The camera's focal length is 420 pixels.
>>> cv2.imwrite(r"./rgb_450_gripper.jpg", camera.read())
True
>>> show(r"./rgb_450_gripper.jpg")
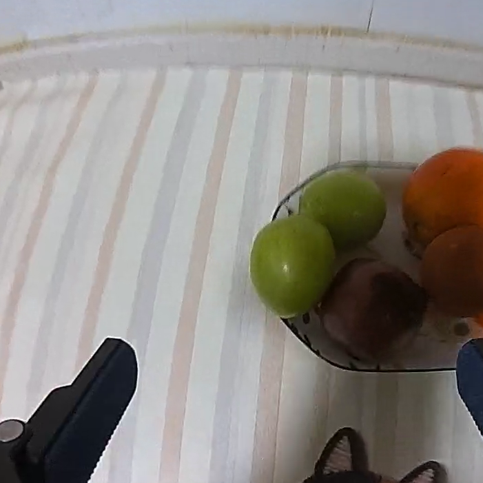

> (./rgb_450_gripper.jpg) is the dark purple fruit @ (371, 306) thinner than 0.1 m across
yes
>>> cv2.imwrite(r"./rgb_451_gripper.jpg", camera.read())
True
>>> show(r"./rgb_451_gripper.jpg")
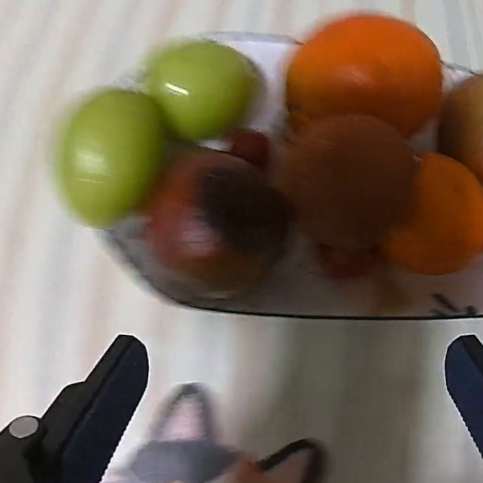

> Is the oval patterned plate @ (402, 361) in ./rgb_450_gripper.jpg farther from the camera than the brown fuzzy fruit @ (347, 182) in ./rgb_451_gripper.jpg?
yes
